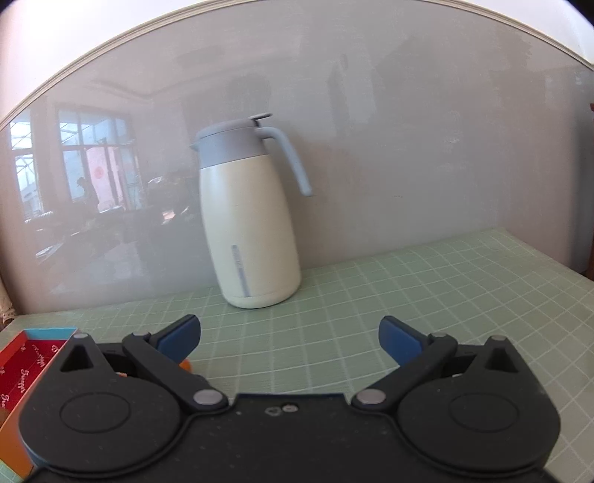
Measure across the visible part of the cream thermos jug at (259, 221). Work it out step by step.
Physical size ≈ 26.4 cm
Edge pixels: (237, 119), (278, 303)
Size in pixels = sqrt((278 - 237)^2 + (303 - 119)^2) = 189 px
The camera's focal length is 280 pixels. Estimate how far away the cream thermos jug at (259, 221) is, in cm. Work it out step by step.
Distance from the camera = focal length * physical size / size in pixels = 280 * 26.4 / 189 = 39.1 cm
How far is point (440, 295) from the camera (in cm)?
33.6
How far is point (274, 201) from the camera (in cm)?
37.4
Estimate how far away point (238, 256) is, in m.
0.37
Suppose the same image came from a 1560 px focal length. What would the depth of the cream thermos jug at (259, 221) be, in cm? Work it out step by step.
Distance from the camera = focal length * physical size / size in pixels = 1560 * 26.4 / 189 = 217.9 cm
